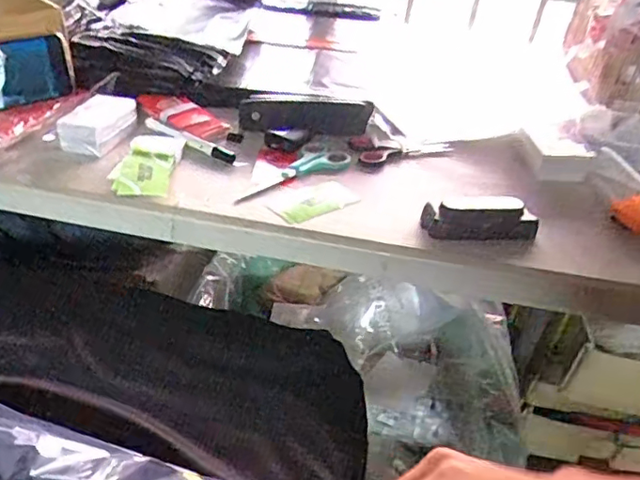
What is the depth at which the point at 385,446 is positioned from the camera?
77.2 centimetres

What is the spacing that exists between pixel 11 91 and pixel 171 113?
19.1 cm

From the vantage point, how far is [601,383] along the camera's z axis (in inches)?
39.61

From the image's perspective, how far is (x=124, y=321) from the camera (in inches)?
19.40

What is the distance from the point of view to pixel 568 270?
0.546 m

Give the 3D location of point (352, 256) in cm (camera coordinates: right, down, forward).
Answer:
(3.1, 1.6, 55.1)

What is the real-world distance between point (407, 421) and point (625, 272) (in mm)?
357

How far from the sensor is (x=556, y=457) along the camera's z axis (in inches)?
47.47

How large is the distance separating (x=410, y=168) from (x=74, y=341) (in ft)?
1.392

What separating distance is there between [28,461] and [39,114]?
1.503 feet

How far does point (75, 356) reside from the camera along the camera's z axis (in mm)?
465

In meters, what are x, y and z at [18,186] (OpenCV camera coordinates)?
(-0.318, -0.057, 0.564)

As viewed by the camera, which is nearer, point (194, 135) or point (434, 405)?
point (194, 135)

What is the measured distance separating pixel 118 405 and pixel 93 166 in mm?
297

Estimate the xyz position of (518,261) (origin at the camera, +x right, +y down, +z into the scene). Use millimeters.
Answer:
(185, 20, 550)

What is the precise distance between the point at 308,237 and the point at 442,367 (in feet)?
1.198

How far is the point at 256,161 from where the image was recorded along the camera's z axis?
2.205ft

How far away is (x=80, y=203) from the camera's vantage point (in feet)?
1.849

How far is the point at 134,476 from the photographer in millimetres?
337

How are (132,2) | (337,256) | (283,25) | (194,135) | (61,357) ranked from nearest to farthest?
(61,357) → (337,256) → (194,135) → (132,2) → (283,25)

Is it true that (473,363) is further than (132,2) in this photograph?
No

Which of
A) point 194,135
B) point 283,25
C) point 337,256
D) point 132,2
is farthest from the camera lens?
point 283,25

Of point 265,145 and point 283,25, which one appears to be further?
point 283,25
